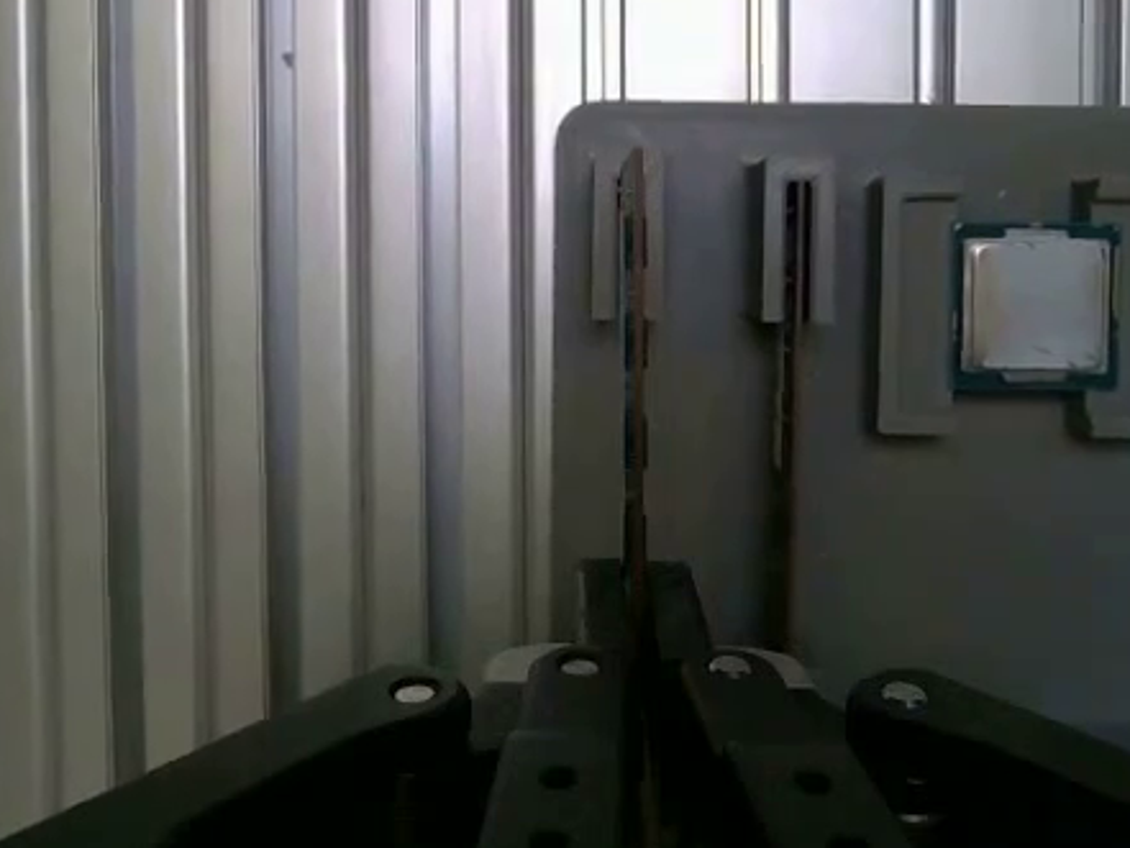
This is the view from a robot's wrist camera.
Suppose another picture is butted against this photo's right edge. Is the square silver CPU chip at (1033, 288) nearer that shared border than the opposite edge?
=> Yes
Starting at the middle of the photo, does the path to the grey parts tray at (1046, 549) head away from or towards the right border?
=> Towards
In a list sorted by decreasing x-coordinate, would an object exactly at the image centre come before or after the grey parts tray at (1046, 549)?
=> After
